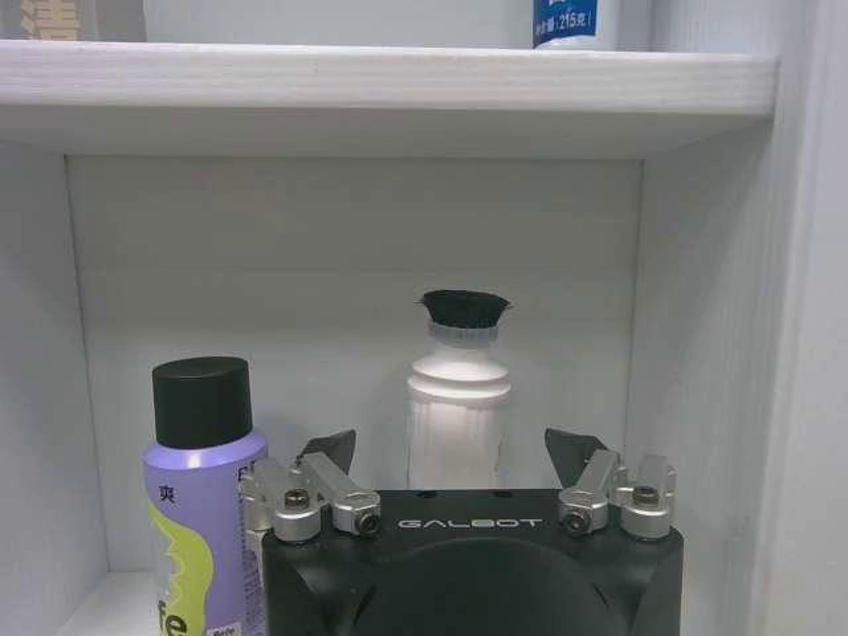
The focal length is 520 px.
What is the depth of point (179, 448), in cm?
18.7
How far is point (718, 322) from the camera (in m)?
0.182
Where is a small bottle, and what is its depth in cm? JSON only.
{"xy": [460, 387], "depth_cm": 18.9}
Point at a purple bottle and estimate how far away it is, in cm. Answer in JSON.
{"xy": [207, 444], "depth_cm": 18.8}
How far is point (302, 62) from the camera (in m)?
0.145
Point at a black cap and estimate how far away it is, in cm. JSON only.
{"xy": [202, 394], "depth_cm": 18.6}
